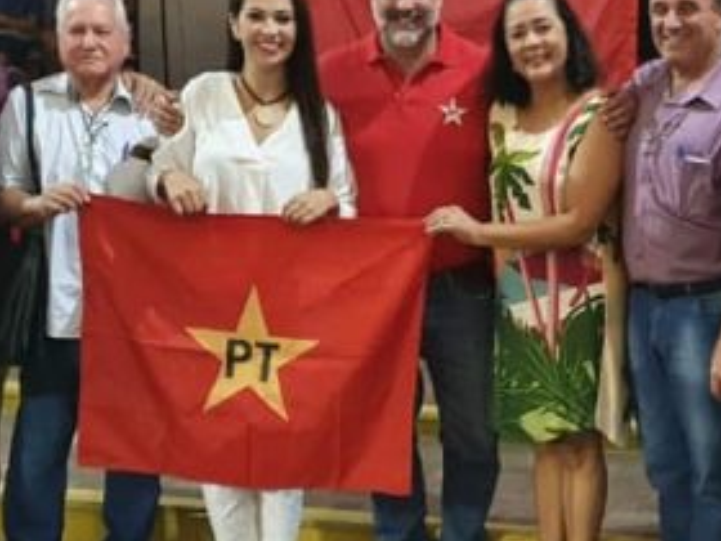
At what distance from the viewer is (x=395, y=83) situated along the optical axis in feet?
11.1

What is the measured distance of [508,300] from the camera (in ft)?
10.7

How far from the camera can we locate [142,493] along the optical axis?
3.66 meters

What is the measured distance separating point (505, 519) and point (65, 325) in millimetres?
1335

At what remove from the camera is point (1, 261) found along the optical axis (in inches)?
137

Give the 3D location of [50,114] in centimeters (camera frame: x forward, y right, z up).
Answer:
(347, -69, 35)

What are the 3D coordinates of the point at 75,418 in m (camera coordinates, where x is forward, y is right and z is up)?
(3.62, -0.67, -0.35)

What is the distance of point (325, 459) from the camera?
3.41 meters

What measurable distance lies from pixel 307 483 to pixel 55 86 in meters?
1.06

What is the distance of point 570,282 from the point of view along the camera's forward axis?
3.21 m

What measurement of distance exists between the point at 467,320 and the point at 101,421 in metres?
0.88

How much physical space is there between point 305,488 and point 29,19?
8085 mm

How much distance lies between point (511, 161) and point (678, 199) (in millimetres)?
392

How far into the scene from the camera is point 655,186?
3009mm

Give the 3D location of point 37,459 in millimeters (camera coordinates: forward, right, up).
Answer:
(3568, -747, -443)

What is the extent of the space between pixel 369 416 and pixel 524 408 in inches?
14.5

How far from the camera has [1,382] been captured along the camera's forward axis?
12.0ft

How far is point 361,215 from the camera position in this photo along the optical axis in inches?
135
